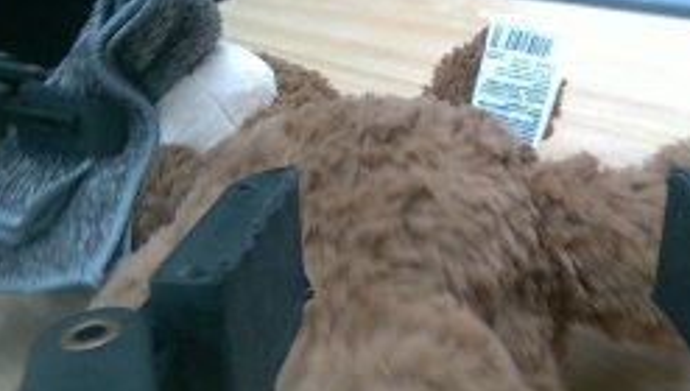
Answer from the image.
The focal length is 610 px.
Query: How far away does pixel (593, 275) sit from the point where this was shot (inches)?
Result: 7.2
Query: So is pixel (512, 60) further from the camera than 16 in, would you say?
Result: Nope.
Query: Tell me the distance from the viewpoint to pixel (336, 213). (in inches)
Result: 6.7
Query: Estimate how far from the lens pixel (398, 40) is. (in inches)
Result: 19.9
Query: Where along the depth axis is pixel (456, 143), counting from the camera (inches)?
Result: 7.4
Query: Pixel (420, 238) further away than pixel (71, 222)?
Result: Nope.
